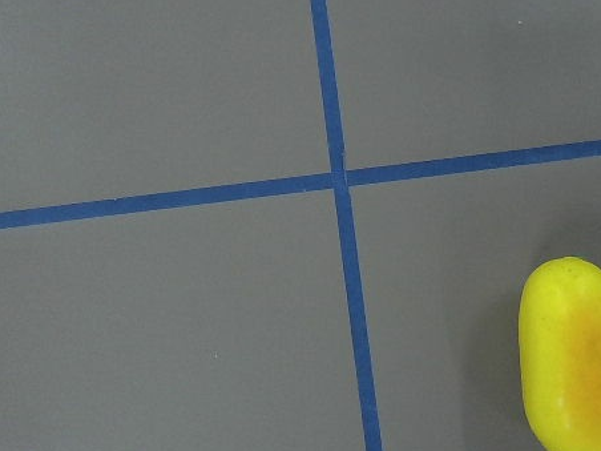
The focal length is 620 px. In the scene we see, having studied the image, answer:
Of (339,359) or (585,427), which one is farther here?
(339,359)

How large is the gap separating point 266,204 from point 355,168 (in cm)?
6.0

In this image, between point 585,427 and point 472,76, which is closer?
point 585,427

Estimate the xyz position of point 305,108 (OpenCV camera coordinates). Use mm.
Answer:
(3, -73, 384)

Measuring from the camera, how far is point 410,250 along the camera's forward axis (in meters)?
0.38

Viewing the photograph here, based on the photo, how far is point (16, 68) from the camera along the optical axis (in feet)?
1.27

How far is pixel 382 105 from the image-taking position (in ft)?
1.26

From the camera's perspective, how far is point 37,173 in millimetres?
386

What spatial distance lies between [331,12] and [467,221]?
15.6 centimetres

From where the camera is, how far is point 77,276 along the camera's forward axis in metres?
0.38

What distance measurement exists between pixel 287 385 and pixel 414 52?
221 mm

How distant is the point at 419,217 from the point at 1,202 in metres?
0.26

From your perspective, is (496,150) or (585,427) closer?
(585,427)

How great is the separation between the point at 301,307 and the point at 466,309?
0.10 metres

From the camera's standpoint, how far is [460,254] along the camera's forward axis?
0.38 m

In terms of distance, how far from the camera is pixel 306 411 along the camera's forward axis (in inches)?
15.04

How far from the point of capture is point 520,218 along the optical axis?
38.2 cm

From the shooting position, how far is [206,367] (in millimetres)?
383

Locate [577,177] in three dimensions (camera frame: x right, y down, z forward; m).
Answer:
(0.174, -0.030, 0.382)

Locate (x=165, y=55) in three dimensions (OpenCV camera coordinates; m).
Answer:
(-0.084, -0.106, 0.385)

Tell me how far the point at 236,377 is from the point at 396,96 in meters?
0.20
